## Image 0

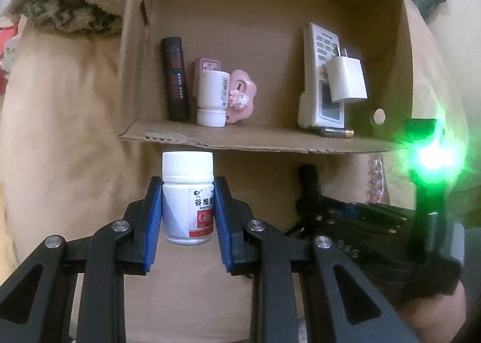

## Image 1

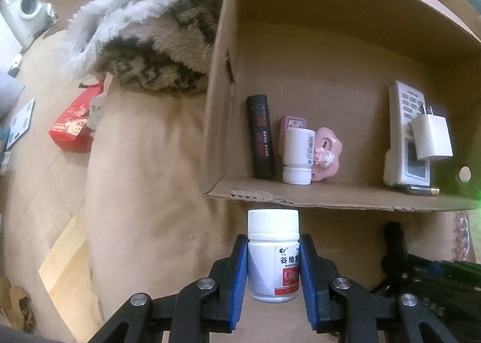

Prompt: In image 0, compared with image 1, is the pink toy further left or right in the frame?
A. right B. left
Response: B. left

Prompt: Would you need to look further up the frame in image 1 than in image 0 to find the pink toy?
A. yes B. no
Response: B. no

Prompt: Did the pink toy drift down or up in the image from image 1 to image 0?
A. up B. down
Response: A. up

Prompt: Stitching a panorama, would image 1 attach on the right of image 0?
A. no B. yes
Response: A. no

